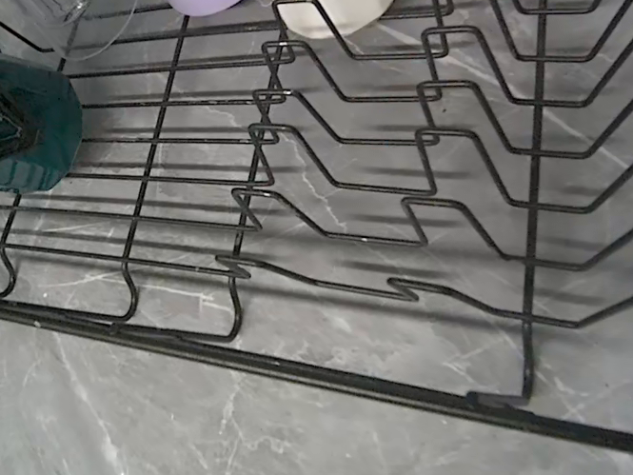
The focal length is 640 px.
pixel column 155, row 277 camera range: 397 mm
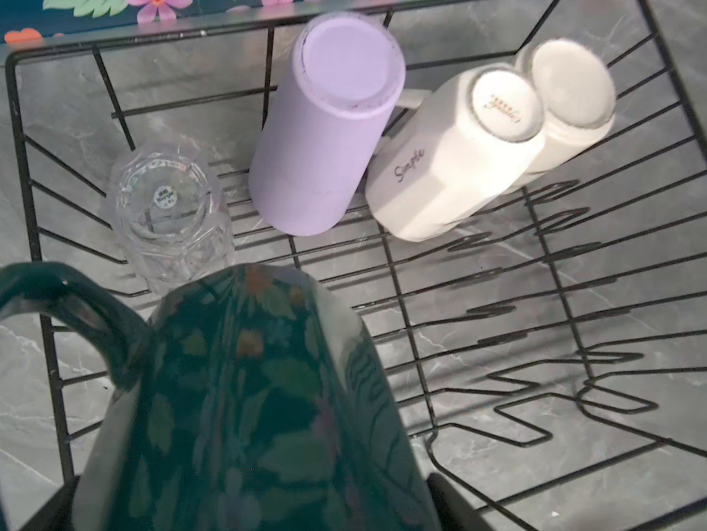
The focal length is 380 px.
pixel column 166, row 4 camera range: 334 mm
